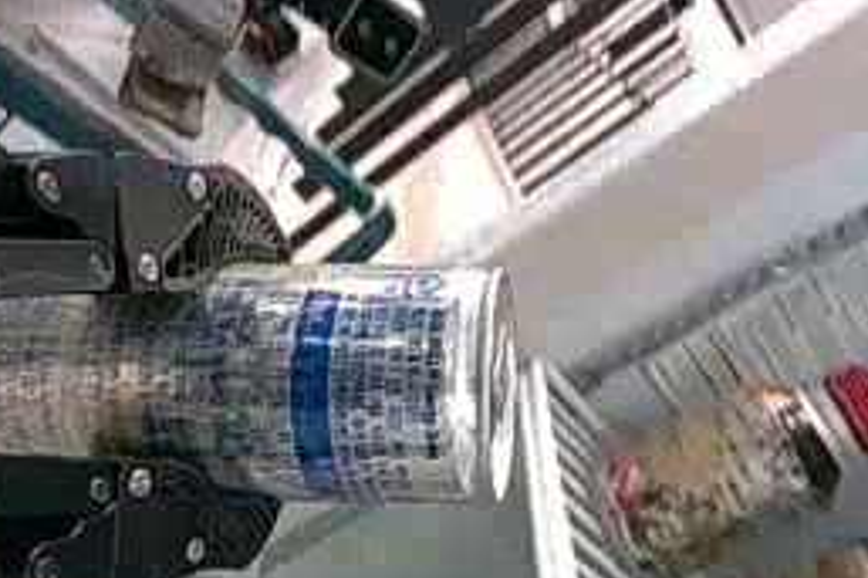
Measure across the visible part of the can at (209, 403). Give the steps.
Actual span ≈ 4.1 cm
Edge pixels: (208, 471), (212, 281)
Apparent span = √((212 - 208)² + (471 - 281)²) = 190 px
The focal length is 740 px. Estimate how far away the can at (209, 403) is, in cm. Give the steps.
Distance from the camera = focal length × actual span / apparent span = 740 × 4.1 / 190 = 16.0 cm
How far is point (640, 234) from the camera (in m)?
0.350
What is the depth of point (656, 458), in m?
0.328
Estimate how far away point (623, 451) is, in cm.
34.7
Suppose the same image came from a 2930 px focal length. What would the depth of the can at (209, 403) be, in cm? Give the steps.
Distance from the camera = focal length × actual span / apparent span = 2930 × 4.1 / 190 = 63.2 cm
